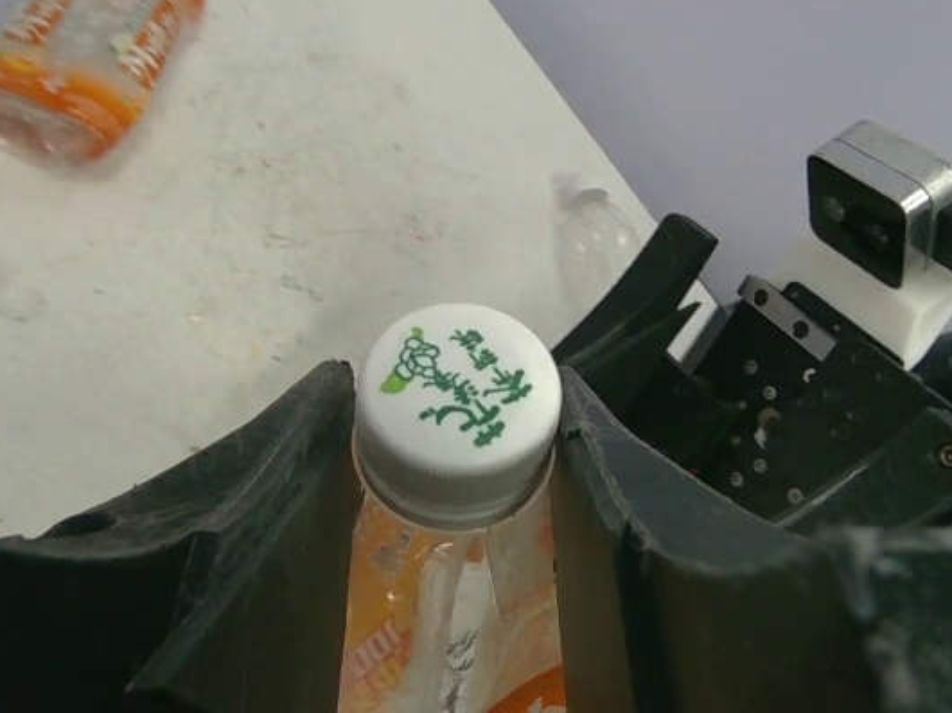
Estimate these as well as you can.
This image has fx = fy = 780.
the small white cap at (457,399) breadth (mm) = 29
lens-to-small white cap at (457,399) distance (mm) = 112
